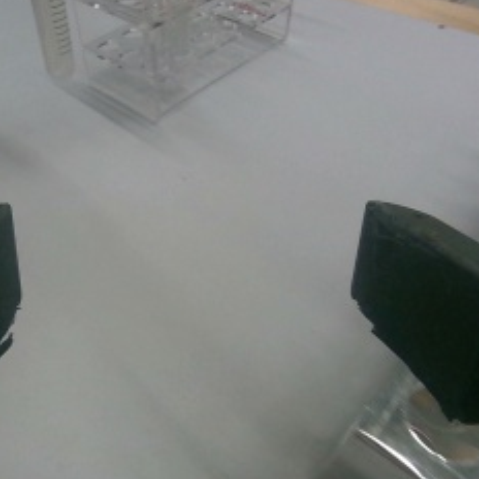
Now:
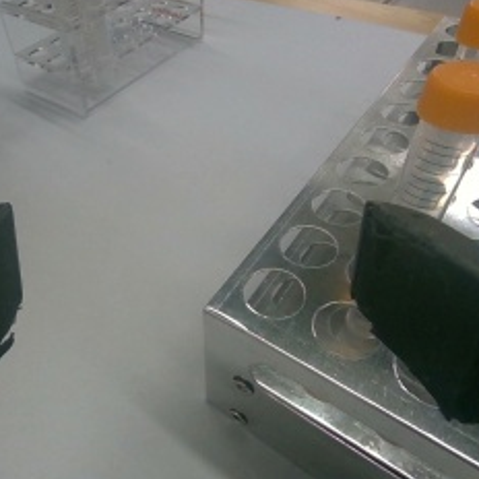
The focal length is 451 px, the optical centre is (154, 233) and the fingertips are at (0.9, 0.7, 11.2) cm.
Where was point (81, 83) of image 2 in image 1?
[156, 84]
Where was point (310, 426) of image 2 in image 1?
out of view
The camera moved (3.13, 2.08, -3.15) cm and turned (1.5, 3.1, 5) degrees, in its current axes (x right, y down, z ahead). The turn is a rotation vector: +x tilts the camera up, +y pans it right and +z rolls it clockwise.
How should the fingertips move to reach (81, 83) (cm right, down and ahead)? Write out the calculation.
Same point in image 1: (156, 84)
Lens distortion: small
Corrected for the turn = (156, 84) rotated by (-1.5, -3.1, -5) degrees = (119, 98)
Parallax in x = 119 - 81 = 38 px
Pixels from centre = 119 - 154 = -35 px
Depth = (focal length × move right - pixels from centre × move ahead) / parallax = (451 × 3.13 - (-35) × (-3.15)) / 38 = (1411.63 - 110.25) / 38 = 1301.38 / 38 = 34.2 cm
Right of the camera = (x - centre x) × depth / focal length = (81 - 154) × 34.2 / 451 = -5.5 cm
Down from the camera = (y - centre y) × depth / focal length = (83 - 233) × 34.2 / 451 = -11.4 cm
Offset = (right, down, depth) - fingertips = (-5.5, -11.4, 34.2) - (0.9, 0.7, 11.2) = (-6.4, -12.1, 23.0) cm
Between the fingers? no
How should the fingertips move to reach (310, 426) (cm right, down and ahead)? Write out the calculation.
Same point in image 1: out of view, so can't triangulate
Depth by eye ≈ 14.4 cm
Right of the camera = (x - centre x) × depth / focal length = (310 - 154) × 14.4 / 451 = 5.0 cm
Down from the camera = (y - centre y) × depth / focal length = (426 - 233) × 14.4 / 451 = 6.2 cm
Offset = (right, down, depth) - fingertips = (5.0, 6.2, 14.4) - (0.9, 0.7, 11.2) = (4.1, 5.5, 3.2) cm
Between the fingers? no
